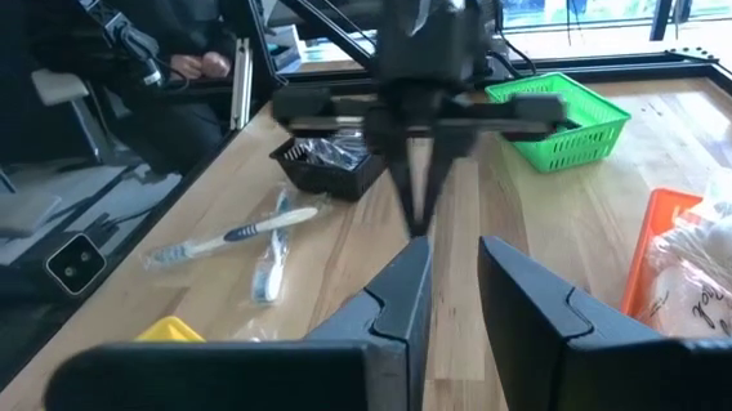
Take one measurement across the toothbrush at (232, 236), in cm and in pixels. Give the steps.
Physical size: about 17.3 cm
Edges: (146, 262), (317, 212)
Size in the image = sqrt((317 - 146)^2 + (262 - 212)^2) = 178 px
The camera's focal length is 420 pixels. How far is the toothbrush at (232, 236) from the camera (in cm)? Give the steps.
Distance from the camera = focal length * physical size / size in the image = 420 * 17.3 / 178 = 40.8 cm
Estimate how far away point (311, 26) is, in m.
0.653
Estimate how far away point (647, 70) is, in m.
0.652
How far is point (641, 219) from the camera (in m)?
0.395
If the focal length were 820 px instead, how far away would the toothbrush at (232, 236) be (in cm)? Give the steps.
Distance from the camera = focal length * physical size / size in the image = 820 * 17.3 / 178 = 79.7 cm
